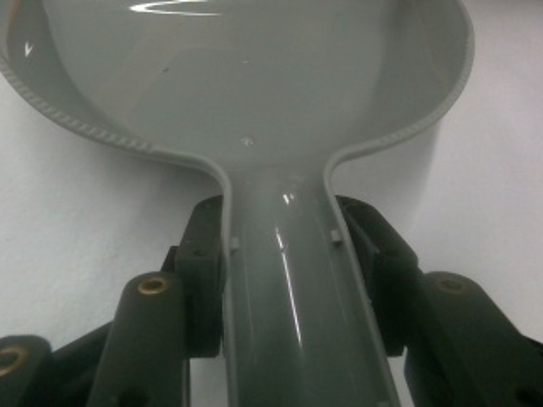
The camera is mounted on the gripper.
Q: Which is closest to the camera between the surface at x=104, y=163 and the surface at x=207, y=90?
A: The surface at x=104, y=163
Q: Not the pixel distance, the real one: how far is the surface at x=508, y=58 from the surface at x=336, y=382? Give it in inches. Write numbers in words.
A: Eight inches
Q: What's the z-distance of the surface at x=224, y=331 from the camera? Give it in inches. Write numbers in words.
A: Three inches
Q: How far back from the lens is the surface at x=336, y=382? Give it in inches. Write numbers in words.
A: Three inches
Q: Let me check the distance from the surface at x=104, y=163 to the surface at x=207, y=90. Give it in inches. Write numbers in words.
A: Two inches
